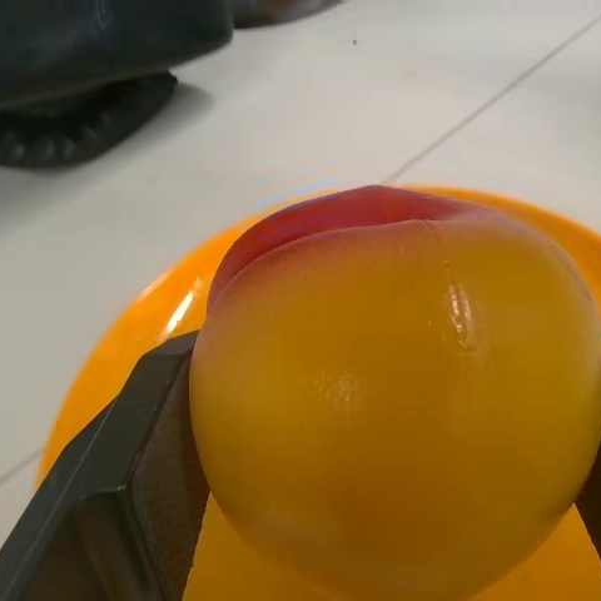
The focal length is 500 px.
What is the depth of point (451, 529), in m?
0.064
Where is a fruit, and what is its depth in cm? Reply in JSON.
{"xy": [400, 400], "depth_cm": 6.2}
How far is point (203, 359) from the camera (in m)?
0.072
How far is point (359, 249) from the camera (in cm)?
7.0
